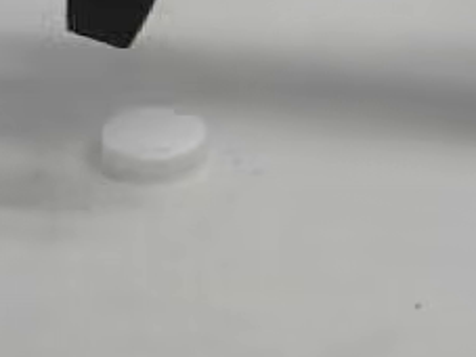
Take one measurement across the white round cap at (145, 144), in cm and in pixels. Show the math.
True span ≈ 4.3 cm
Edges: (99, 144), (206, 144)
Span in pixels = 206 - 99 = 107 px
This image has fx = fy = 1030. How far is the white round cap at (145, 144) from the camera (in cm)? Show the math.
Distance from the camera = focal length * true span / span in pixels = 1030 * 4.3 / 107 = 41.4 cm
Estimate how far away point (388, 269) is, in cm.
36.5
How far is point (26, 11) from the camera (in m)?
0.545
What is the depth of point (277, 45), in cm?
51.9
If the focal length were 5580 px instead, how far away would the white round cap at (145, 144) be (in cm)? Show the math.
Distance from the camera = focal length * true span / span in pixels = 5580 * 4.3 / 107 = 224.2 cm
